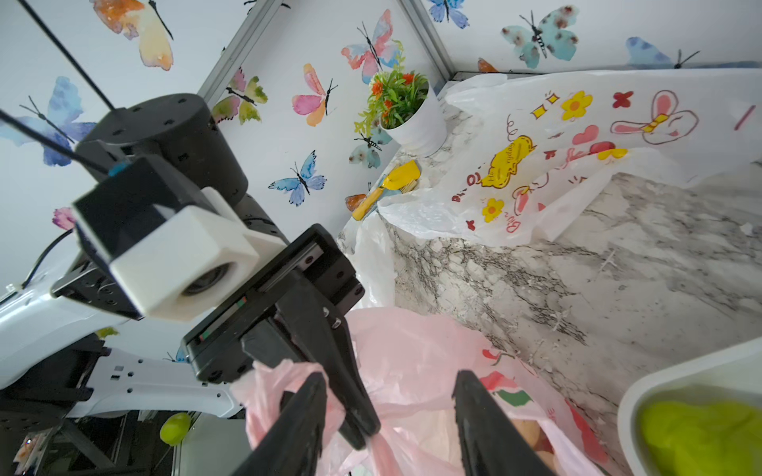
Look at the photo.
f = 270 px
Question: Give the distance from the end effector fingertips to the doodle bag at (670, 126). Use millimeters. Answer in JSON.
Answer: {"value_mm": 429}

